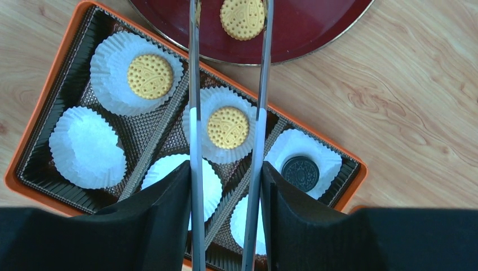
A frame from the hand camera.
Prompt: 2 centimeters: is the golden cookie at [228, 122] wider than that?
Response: Yes.

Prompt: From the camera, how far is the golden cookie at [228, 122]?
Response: 27.6 centimeters.

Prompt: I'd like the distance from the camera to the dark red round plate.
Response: 27.0 centimeters.

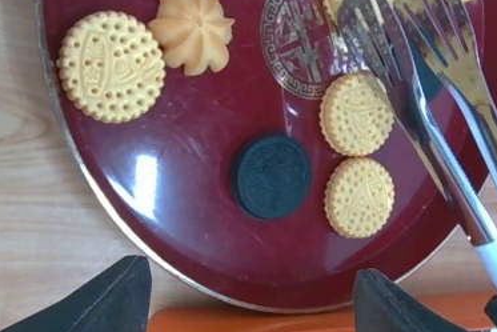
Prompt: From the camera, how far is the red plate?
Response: 32.7 centimeters.

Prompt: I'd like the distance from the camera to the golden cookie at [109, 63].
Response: 25.4 centimeters.

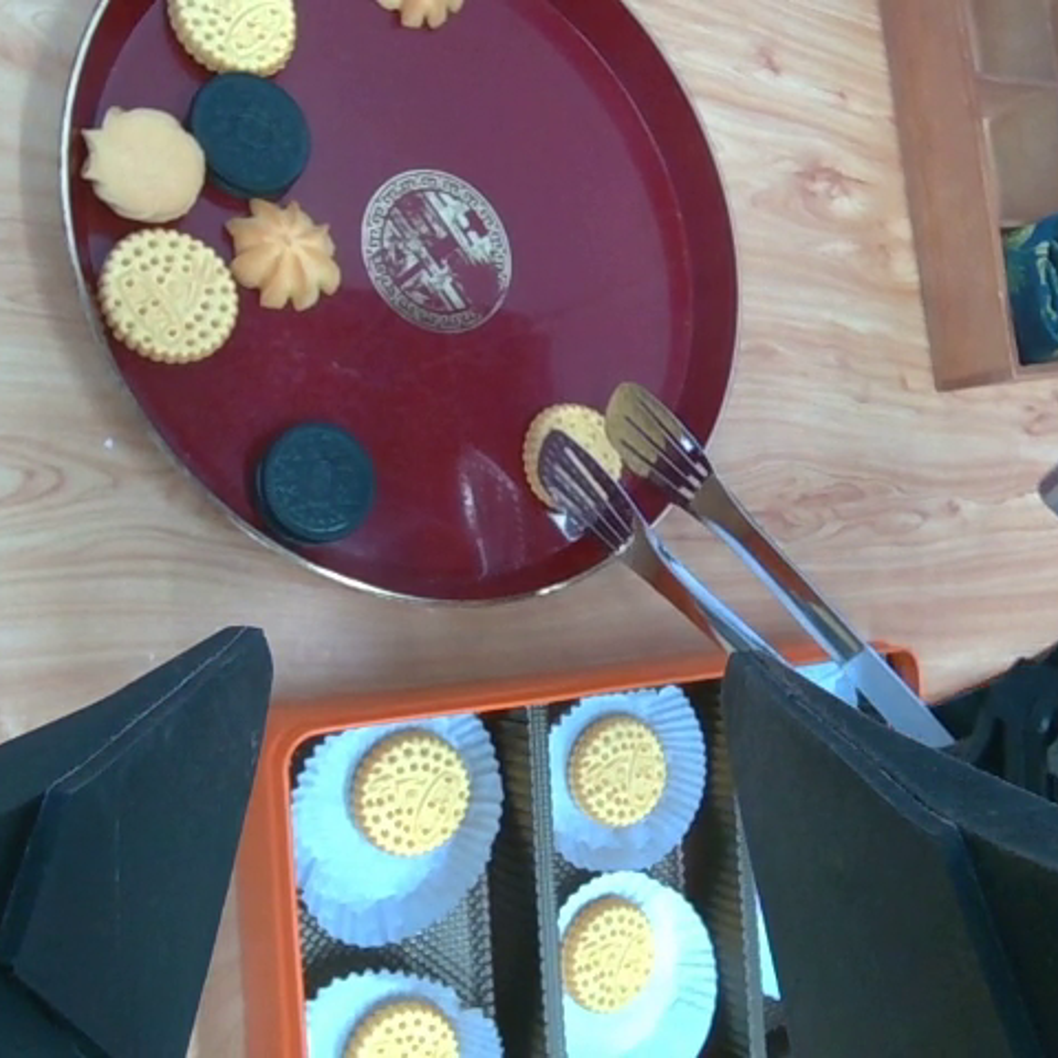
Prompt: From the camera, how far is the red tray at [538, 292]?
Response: 43.1 centimeters.

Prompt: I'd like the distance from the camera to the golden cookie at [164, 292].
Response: 33.9 centimeters.

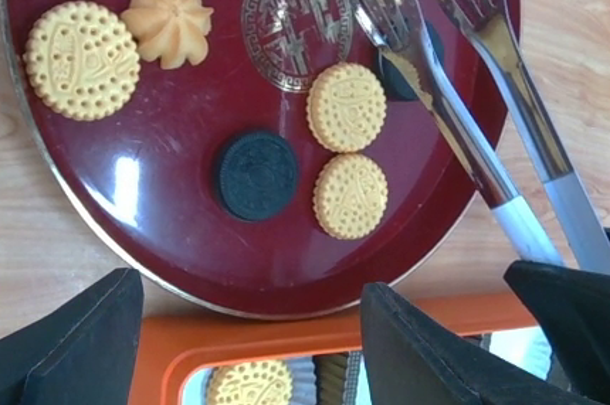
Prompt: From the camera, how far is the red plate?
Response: 33.1 centimeters.

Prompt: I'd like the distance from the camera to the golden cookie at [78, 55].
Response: 25.3 centimeters.

